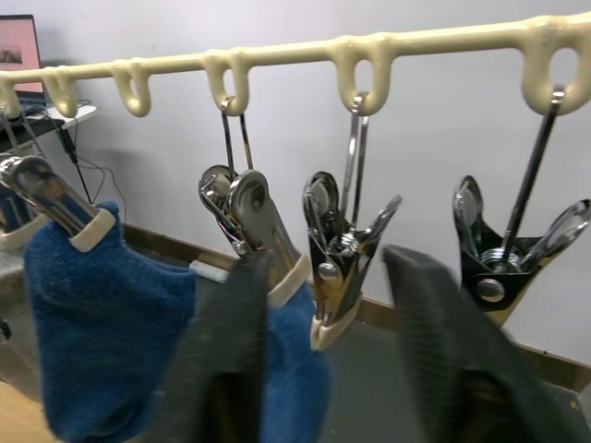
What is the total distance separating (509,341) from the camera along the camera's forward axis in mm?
71

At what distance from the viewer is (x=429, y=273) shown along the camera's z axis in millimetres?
81

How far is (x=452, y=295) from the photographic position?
75mm

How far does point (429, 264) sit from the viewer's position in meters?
0.085

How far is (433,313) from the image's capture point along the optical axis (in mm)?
72

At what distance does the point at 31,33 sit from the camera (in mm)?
923
